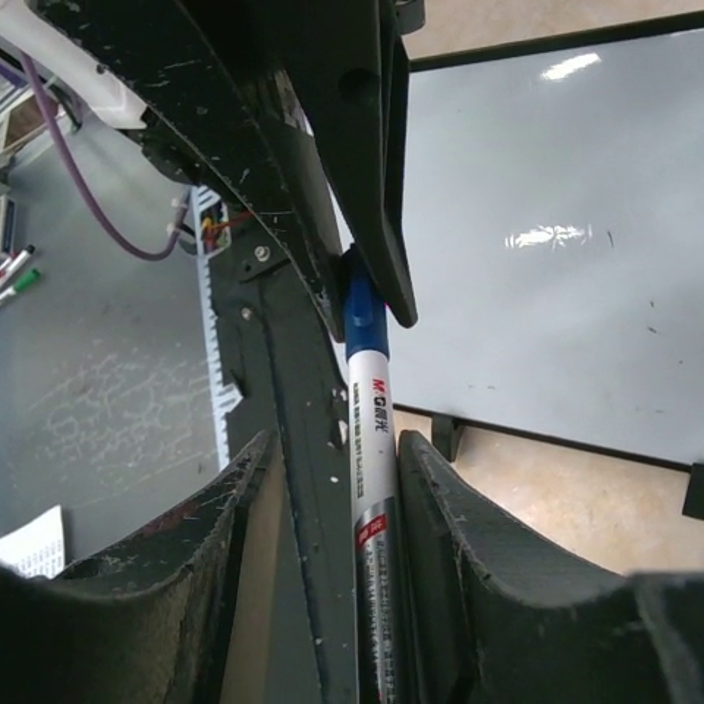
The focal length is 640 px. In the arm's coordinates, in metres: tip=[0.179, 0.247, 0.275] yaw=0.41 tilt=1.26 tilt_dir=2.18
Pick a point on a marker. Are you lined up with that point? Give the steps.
Marker: at (386, 659)
Going straight down, the gripper lands at: (578, 523)
Error right in the picture ~ 0.021 m (measured in the arm's xy plane; from this camera angle, the point appears left of the landing spot)
Error up in the picture ~ -0.043 m
Picture right, in the arm's axes = (cos(yaw), sin(yaw)) = (cos(0.41), sin(0.41)) = (0.917, 0.399)
Picture up, in the arm's axes = (-sin(yaw), cos(yaw)) = (-0.399, 0.917)
Move = error right * picture right + error up * picture up = 0.021 * (0.917, 0.399) + (-0.043) * (-0.399, 0.917) = (0.036, -0.031) m
Target = tip + move = (0.179, 0.247) + (0.036, -0.031) = (0.215, 0.216) m
Length of the move = sqrt(0.036**2 + (-0.031)**2) = 0.048 m
Lined up (within 0.02 m)? 0.048 >= 0.02, so no
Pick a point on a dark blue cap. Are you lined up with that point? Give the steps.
Dark blue cap: at (364, 304)
Going straight down, the gripper lands at: (578, 523)
Error right in the picture ~ 0.004 m
Error up in the picture ~ 0.036 m
Picture right, in the arm's axes = (cos(yaw), sin(yaw)) = (cos(0.41), sin(0.41)) = (0.917, 0.399)
Picture up, in the arm's axes = (-sin(yaw), cos(yaw)) = (-0.399, 0.917)
Move = error right * picture right + error up * picture up = 0.004 * (0.917, 0.399) + 0.036 * (-0.399, 0.917) = (-0.011, 0.035) m
Target = tip + move = (0.179, 0.247) + (-0.011, 0.035) = (0.168, 0.282) m
Length of the move = sqrt((-0.011)**2 + 0.035**2) = 0.037 m
Lined up (within 0.02 m)? 0.037 >= 0.02, so no
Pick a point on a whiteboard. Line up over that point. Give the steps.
Whiteboard: at (671, 182)
Going straight down, the gripper lands at: (578, 523)
Error right in the picture ~ 0.078 m
Error up in the picture ~ 0.119 m
Picture right, in the arm's axes = (cos(yaw), sin(yaw)) = (cos(0.41), sin(0.41)) = (0.917, 0.399)
Picture up, in the arm's axes = (-sin(yaw), cos(yaw)) = (-0.399, 0.917)
Move = error right * picture right + error up * picture up = 0.078 * (0.917, 0.399) + 0.119 * (-0.399, 0.917) = (0.024, 0.140) m
Target = tip + move = (0.179, 0.247) + (0.024, 0.140) = (0.203, 0.387) m
Length of the move = sqrt(0.024**2 + 0.140**2) = 0.142 m
Lined up before the move (within 0.02 m)? 0.142 >= 0.02, so no
